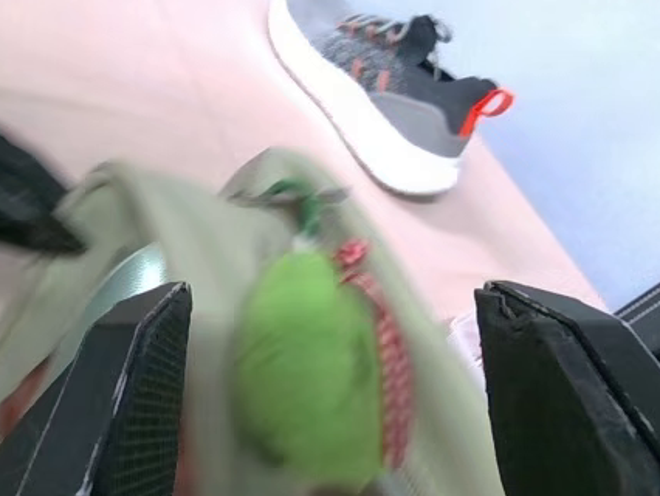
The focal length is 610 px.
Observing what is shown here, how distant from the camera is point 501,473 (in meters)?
0.094

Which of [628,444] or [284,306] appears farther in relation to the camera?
[284,306]

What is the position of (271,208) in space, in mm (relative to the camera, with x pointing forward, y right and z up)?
(185, -18, 12)

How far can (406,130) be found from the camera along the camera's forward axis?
1.558 ft

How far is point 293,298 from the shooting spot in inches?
5.41

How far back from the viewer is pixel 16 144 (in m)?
0.181

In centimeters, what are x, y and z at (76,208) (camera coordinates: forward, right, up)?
(17.9, -7.6, 1.2)

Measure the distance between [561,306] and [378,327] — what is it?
0.199 ft

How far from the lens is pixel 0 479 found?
59 millimetres

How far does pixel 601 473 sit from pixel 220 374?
8.5 cm

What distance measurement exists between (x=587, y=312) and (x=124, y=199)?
123 mm

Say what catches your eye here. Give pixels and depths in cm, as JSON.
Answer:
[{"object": "plush", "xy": [307, 360], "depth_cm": 13.1}]

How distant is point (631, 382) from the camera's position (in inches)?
2.72

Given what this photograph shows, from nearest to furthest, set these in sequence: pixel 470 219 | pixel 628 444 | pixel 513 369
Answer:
1. pixel 628 444
2. pixel 513 369
3. pixel 470 219

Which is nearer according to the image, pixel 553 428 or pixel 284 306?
pixel 553 428

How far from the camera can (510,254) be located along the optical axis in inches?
22.02

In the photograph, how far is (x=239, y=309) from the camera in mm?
143

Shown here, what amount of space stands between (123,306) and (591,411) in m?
0.061
